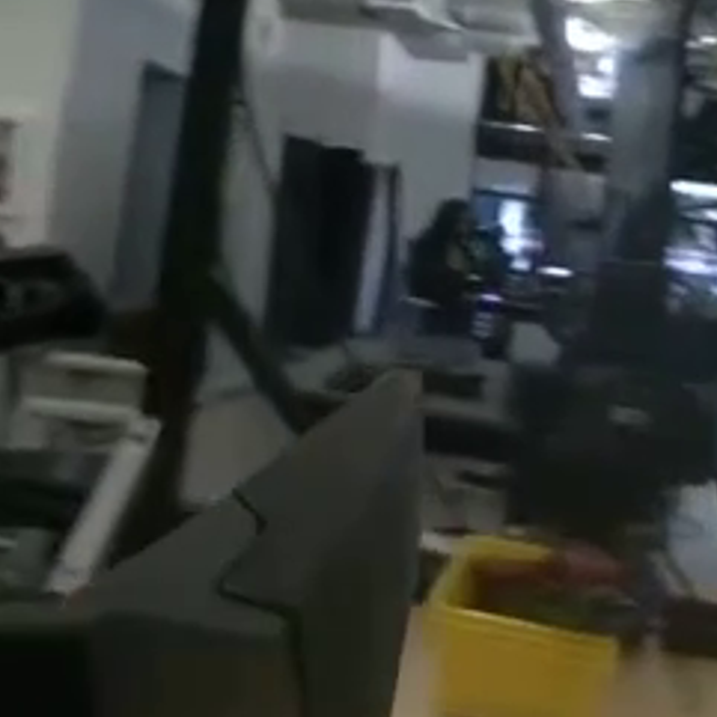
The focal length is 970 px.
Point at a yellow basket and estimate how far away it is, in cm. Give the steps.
Location: (531, 670)
Opposite edges: (429, 616), (618, 659)
Apparent span = √((618 − 429)² + (659 − 616)²) = 194 px
Actual span ≈ 11.3 cm
Depth = focal length × actual span / apparent span = 970 × 11.3 / 194 = 56.5 cm
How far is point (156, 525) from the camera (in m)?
0.796
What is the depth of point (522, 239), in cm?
516.5
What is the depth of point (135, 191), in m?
5.510
